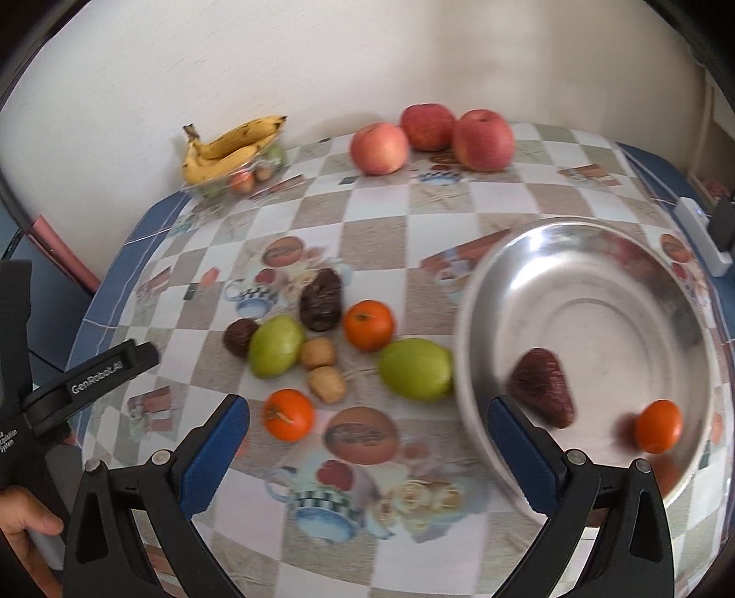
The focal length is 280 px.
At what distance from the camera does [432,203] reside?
27.0 centimetres

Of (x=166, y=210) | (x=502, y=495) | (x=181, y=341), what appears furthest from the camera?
(x=166, y=210)

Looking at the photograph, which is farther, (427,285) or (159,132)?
(159,132)

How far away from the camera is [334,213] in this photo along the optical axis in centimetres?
30.0

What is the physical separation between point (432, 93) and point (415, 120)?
118 mm

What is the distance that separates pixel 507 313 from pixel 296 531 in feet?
0.723

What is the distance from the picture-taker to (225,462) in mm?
79

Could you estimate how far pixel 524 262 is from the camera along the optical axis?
193 millimetres

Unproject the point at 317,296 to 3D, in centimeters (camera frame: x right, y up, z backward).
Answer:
(-3.6, 1.4, -20.6)

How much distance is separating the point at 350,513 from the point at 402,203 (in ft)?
0.927

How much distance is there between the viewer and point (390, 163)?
304mm

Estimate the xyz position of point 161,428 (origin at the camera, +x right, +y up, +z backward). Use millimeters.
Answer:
(-214, -117, -220)

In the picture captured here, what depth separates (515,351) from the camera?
181 millimetres

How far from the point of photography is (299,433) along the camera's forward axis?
6.74 inches

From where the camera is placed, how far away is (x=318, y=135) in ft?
1.427

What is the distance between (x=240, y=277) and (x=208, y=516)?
0.817ft

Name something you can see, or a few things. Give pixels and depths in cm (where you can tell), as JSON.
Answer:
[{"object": "dark brown fruit", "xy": [544, 386], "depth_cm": 14.0}, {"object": "white power strip", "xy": [703, 237]}, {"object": "tangerine", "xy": [658, 425]}, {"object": "steel bowl", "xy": [611, 276]}]

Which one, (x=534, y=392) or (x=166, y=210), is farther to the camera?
(x=166, y=210)
